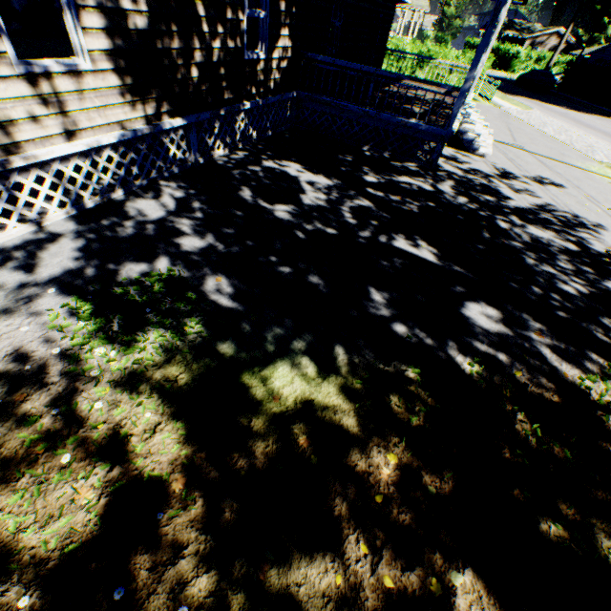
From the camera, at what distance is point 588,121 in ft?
70.9

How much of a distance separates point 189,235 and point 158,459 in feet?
12.1

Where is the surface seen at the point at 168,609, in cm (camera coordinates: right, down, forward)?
(-94, 209, 210)

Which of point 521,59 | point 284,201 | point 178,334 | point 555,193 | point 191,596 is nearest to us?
point 191,596

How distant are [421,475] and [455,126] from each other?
1021cm

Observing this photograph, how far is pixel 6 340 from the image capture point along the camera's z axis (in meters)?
3.37

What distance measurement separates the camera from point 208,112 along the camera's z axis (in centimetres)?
684

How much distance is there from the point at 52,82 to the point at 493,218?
881 centimetres

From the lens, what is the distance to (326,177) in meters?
7.92

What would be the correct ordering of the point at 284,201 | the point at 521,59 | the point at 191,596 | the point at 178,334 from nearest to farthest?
the point at 191,596 < the point at 178,334 < the point at 284,201 < the point at 521,59

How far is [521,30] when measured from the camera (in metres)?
59.0

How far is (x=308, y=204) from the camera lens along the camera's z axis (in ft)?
21.9

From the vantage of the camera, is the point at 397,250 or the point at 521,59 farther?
the point at 521,59

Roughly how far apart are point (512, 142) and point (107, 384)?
687 inches

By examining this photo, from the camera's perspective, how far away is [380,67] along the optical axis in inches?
653

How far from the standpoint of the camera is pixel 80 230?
493cm

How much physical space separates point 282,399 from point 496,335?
3364mm

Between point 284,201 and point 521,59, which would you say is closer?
point 284,201

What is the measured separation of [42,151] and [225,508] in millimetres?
5279

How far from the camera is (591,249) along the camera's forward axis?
7.03 metres

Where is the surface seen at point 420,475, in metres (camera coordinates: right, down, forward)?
(1.11, 1.65, 2.96)

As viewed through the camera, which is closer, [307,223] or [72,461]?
[72,461]

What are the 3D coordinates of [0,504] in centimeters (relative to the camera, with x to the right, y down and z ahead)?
(-237, 154, 237)
